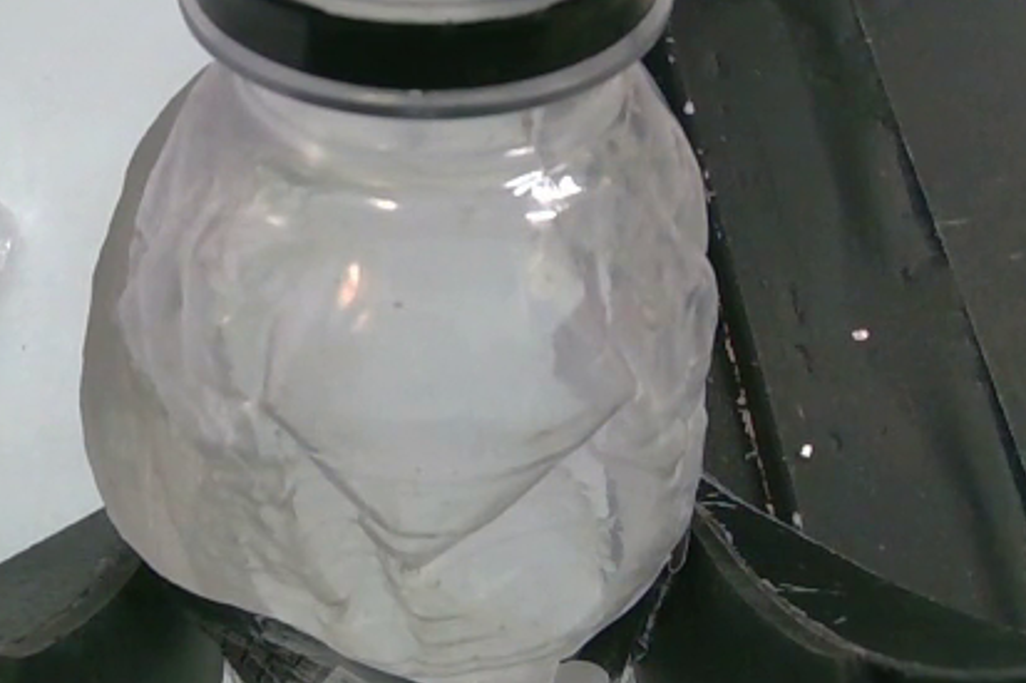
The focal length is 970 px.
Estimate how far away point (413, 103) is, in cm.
6.4
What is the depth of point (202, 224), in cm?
7.7
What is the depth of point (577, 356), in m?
0.08
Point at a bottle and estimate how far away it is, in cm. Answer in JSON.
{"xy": [406, 306], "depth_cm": 7.2}
